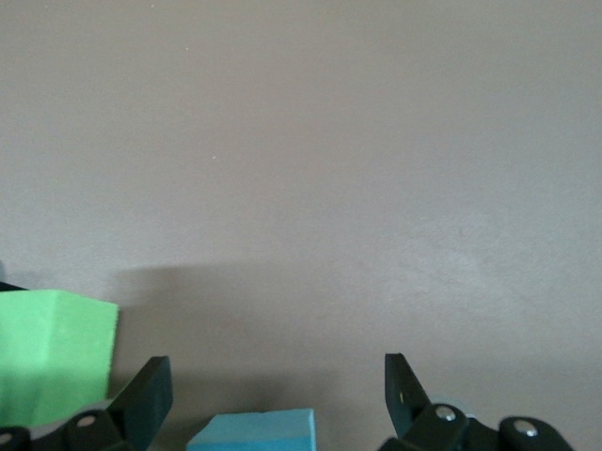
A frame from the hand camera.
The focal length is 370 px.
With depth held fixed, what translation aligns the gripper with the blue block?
0.015 m to the left, 0.049 m down

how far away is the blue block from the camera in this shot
0.189 m

